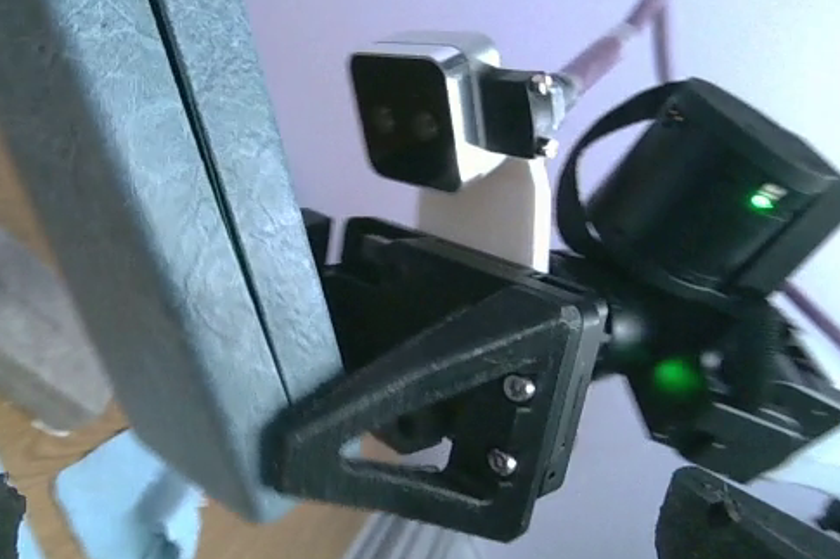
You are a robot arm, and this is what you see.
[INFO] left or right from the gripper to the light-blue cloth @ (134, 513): left
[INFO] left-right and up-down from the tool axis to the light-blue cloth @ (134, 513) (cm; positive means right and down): -12, 23
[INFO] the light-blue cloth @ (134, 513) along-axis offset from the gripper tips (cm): 23
